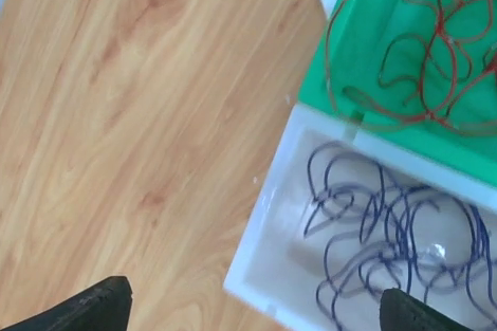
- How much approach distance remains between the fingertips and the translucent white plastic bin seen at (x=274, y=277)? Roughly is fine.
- About 8cm along the axis.
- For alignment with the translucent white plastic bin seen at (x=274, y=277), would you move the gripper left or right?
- Right, that's it.
